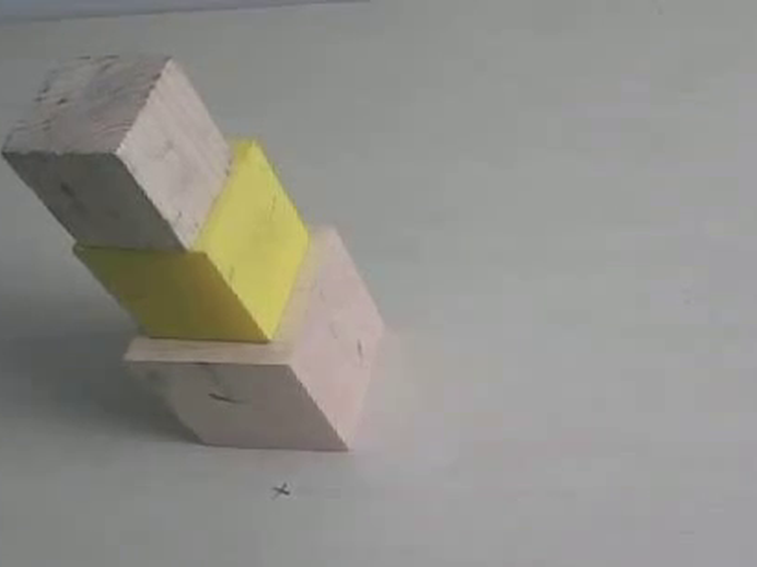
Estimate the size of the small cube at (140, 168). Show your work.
Real span ≈ 7.6 cm
Edge pixels: (54, 70), (196, 232)
Apparent span = √((196 − 54)² + (232 − 70)²) = 215 px
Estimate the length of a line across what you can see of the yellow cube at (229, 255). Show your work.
Real span ≈ 8.2 cm
Edge pixels: (135, 316), (296, 212)
Apparent span = √((296 − 135)² + (316 − 212)²) = 192 px
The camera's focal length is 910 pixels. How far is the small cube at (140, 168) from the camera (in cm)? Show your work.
Distance from the camera = focal length × real span / apparent span = 910 × 7.6 / 215 = 32.2 cm
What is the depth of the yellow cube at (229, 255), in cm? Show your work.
Distance from the camera = focal length × real span / apparent span = 910 × 8.2 / 192 = 38.9 cm
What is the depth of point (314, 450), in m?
0.452
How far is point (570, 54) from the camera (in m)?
0.579
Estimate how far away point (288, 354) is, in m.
0.388
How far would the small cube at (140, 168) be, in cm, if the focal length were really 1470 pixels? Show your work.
Distance from the camera = focal length × real span / apparent span = 1470 × 7.6 / 215 = 52.0 cm
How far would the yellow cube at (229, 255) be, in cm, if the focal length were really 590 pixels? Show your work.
Distance from the camera = focal length × real span / apparent span = 590 × 8.2 / 192 = 25.2 cm
